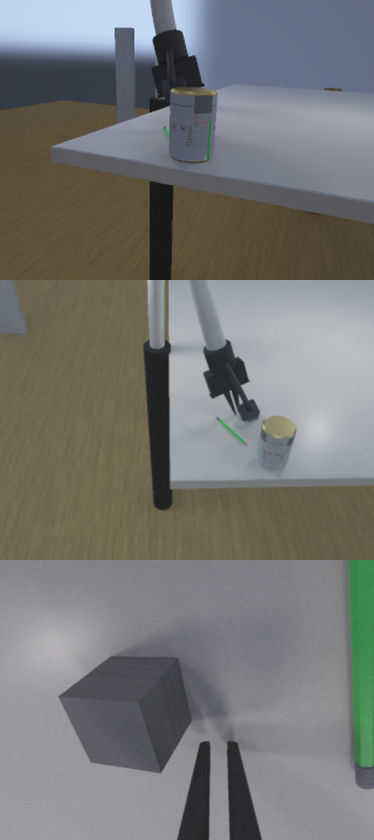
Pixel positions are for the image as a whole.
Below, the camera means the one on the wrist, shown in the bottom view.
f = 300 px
Seen from the camera, the cube at (130, 711) lies at a depth of 0.092 m.
The picture puts the spot at pixel (251, 571) at a depth of 0.084 m.
The spot at pixel (11, 767) is at a depth of 0.212 m.
Taking the pencil at (365, 653) as the reference, the spot at pixel (217, 695) is farther away by 0.036 m.
Checking the spot at pixel (275, 772) against the spot at pixel (131, 790), the farther from the camera turns out to be the spot at pixel (131, 790).
From where the picture was taken, the spot at pixel (169, 664) is about 0.106 m away.
The picture puts the spot at pixel (244, 715) at a depth of 0.114 m.
